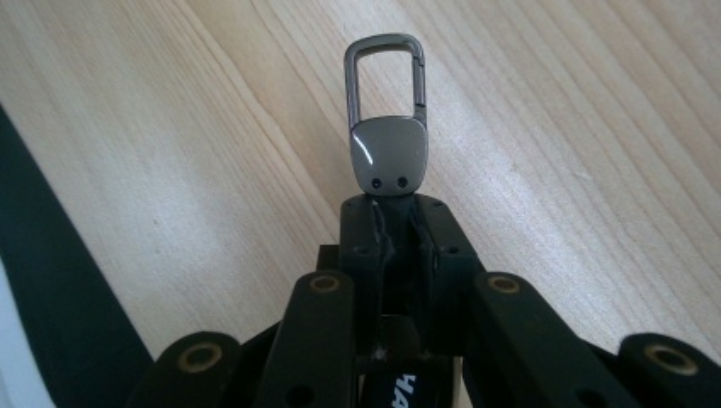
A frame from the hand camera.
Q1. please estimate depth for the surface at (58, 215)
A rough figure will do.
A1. approx. 0.15m

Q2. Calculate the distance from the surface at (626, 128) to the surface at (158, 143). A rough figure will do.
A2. approx. 0.18m

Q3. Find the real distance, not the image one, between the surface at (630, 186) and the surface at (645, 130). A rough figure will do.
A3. approx. 0.02m

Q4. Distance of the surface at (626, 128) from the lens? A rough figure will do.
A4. approx. 0.14m

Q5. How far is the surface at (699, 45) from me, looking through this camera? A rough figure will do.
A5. approx. 0.14m

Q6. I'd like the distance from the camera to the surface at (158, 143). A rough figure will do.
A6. approx. 0.15m

